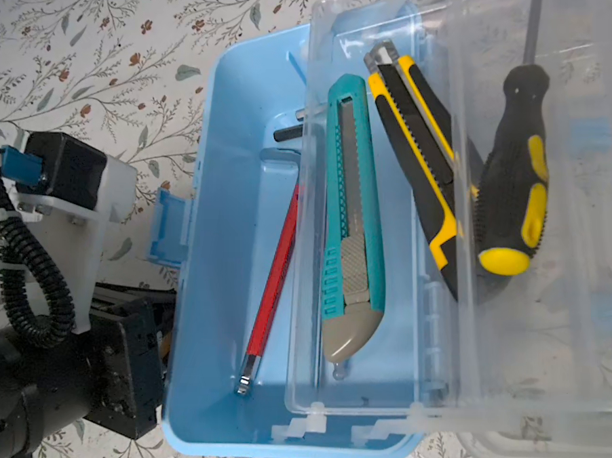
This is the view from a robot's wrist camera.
Okay, and how long is the teal utility knife (millimetres)? Number only.
155
Tell me how wide the teal utility knife is. In millimetres, please. Number only.
29
Could you check which is nearer to the camera, the black-yellow screwdriver or the teal utility knife?
black-yellow screwdriver
Kindly provide the distance between the black-yellow screwdriver near column 507, row 209 and the teal utility knife near column 353, row 288. In millimetres, please. Number only.
85
